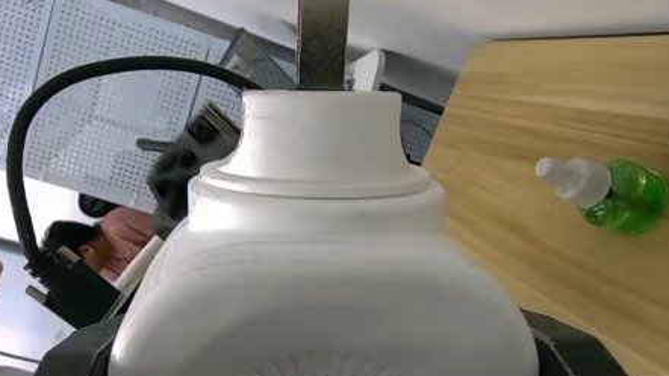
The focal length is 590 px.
Nudging the white cap seen at (580, 181) so it sits nearer the image's vertical centre line means moving it which way, right or left?
left

If you ran np.flipud on the photo, which side would the bottle seen at (621, 196) appear on, left or right?
right

In a per-half count of items, which half's total, right or left, does the white cap seen at (580, 181) not add to?
left

